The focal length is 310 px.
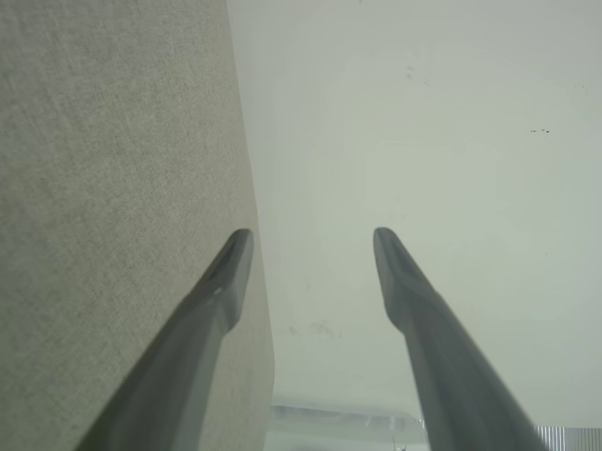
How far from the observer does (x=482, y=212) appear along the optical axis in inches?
26.06

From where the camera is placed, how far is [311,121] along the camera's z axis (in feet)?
1.915

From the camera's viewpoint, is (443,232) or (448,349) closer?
(448,349)

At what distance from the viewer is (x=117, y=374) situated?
18.4 cm

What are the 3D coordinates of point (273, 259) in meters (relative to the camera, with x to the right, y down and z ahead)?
(-0.071, 0.087, 0.801)

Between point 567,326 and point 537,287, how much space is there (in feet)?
0.666

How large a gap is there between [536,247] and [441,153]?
0.370 m

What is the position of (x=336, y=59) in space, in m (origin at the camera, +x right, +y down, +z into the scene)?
(0.060, -0.289, 0.516)

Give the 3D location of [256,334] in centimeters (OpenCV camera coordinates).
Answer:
(-6.8, 16.5, 47.2)

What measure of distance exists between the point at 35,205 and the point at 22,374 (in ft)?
0.236

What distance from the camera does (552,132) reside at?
1.785 ft

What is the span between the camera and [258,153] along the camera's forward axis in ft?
2.079

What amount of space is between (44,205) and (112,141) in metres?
0.049

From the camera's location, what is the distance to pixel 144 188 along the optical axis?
0.193 meters

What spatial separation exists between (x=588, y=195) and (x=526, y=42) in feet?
1.249

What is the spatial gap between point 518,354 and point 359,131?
79.9cm

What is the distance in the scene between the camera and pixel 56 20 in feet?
0.424

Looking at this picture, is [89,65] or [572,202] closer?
[89,65]

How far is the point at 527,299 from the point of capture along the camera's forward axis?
0.800 metres

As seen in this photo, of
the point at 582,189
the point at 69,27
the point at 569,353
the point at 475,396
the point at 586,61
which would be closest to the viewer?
the point at 475,396

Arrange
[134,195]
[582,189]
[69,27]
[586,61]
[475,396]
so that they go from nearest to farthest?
1. [475,396]
2. [69,27]
3. [134,195]
4. [586,61]
5. [582,189]

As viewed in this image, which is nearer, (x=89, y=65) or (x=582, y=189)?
(x=89, y=65)

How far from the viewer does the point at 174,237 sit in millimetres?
228
